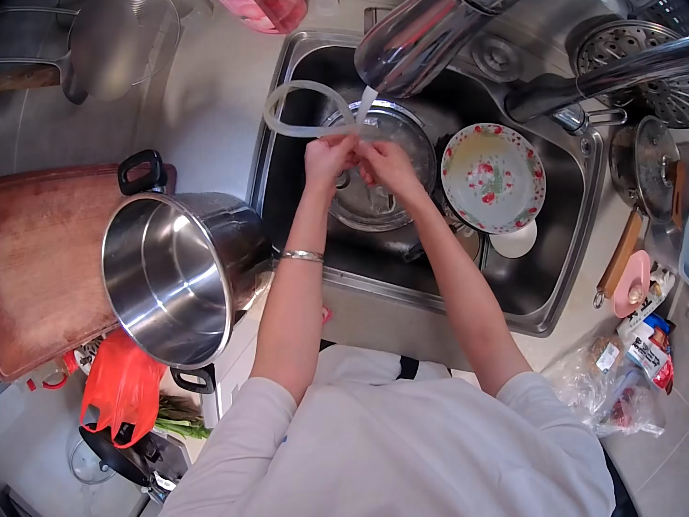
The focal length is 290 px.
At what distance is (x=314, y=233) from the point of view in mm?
360

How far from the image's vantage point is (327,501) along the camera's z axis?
0.154m

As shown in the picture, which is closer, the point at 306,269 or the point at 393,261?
the point at 306,269

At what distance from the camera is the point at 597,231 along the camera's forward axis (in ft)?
1.208

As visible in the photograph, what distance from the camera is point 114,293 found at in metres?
0.320

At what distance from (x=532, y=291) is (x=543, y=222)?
0.535 feet

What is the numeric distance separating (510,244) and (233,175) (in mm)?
553

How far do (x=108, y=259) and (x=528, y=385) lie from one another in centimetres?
54.3

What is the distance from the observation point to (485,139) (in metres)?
0.439

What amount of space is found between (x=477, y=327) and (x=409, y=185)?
0.673 ft

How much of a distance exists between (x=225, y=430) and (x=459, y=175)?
1.632 feet

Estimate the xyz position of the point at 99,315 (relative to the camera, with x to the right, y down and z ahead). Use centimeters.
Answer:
(-38.4, 8.1, 31.9)

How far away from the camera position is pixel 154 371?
0.453m

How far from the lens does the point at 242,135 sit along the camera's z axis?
40.4 cm

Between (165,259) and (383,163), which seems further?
(165,259)

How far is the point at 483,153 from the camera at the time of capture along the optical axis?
0.446 metres

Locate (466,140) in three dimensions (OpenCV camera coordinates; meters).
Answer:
(0.218, -0.214, 0.450)

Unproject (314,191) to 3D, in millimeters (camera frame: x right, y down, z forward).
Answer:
(-38, -87, 365)

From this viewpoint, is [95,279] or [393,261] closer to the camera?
[95,279]

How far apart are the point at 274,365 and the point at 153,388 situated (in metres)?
0.368

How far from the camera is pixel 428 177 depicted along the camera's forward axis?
21.50 inches

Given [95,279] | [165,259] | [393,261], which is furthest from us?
[393,261]

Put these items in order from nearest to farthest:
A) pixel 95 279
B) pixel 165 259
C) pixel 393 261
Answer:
pixel 95 279, pixel 165 259, pixel 393 261
